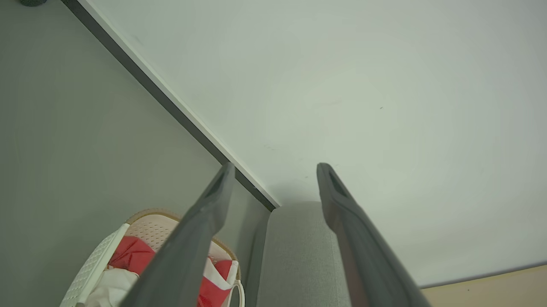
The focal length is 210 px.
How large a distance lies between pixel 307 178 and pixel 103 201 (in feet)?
2.079

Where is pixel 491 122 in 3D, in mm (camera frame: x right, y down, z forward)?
(682, -127, 611)

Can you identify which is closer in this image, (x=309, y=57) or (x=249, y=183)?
(x=309, y=57)

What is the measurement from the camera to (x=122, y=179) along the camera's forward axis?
483mm

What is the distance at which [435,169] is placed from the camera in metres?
0.747

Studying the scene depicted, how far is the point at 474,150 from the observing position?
2.224ft

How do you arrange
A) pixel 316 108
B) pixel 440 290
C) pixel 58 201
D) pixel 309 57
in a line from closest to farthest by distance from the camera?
pixel 58 201 → pixel 309 57 → pixel 316 108 → pixel 440 290

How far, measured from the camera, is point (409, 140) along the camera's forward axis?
2.235 ft

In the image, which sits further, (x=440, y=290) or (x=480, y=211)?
(x=440, y=290)

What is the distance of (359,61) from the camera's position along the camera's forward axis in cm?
54.7

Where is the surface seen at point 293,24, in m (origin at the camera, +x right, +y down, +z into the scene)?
(0.048, -0.346, 0.504)

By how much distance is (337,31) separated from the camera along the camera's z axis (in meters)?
0.509

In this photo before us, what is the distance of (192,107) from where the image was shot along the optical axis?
0.658 meters

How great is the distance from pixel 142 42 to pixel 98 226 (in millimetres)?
481

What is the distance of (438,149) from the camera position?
69.0 centimetres

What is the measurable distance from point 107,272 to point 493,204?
1.305 m

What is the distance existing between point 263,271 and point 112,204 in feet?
1.429

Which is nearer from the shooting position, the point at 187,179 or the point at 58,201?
the point at 58,201

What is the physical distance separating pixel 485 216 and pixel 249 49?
119.3 cm

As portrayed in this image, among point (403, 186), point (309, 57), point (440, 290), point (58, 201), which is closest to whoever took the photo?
point (58, 201)

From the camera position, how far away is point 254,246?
728mm

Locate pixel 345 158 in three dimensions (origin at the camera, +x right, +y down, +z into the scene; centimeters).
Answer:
(25.9, -1.5, 74.7)

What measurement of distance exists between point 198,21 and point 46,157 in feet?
1.479
